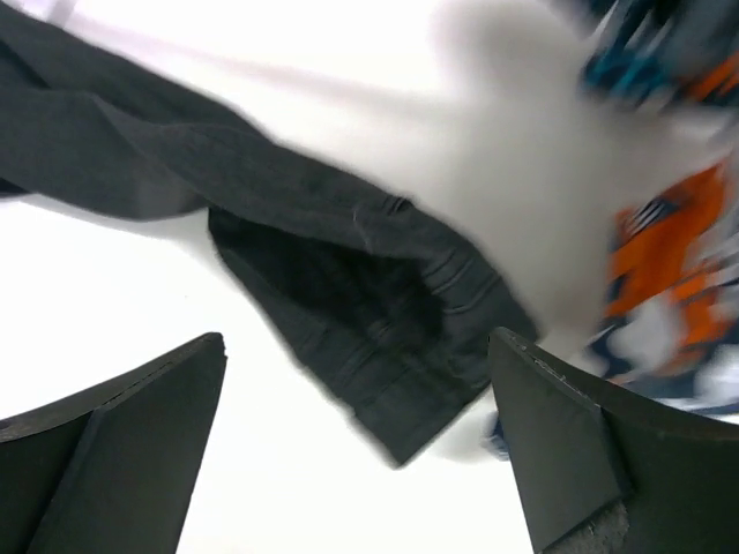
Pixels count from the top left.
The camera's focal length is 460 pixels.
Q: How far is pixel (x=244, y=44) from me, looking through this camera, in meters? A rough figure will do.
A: 0.45m from the camera.
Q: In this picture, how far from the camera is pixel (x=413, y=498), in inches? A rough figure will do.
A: It's about 14in away.
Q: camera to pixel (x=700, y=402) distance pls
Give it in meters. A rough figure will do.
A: Close to 0.18m.
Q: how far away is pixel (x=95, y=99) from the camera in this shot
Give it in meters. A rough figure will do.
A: That's 0.37m.
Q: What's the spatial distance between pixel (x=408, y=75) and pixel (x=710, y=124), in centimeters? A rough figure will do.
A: They're about 28cm apart.
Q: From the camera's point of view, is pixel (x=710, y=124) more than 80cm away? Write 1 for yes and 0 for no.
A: 0
